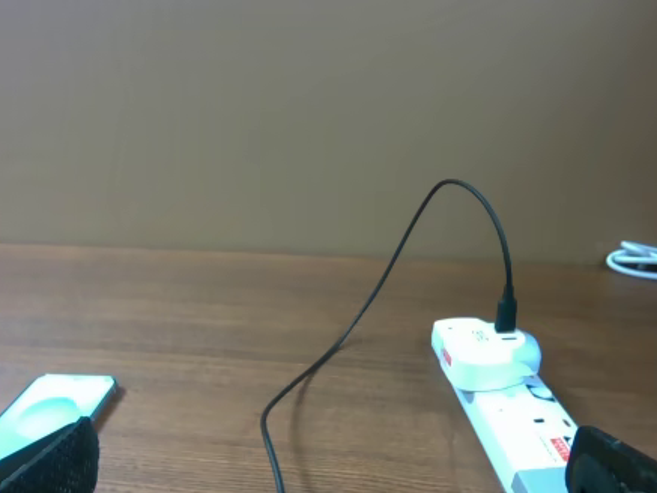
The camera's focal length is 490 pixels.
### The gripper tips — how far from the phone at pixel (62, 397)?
roughly 35.1 cm

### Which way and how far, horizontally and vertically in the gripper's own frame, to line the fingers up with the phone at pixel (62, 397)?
20.9 cm to the left, 17.2 cm down

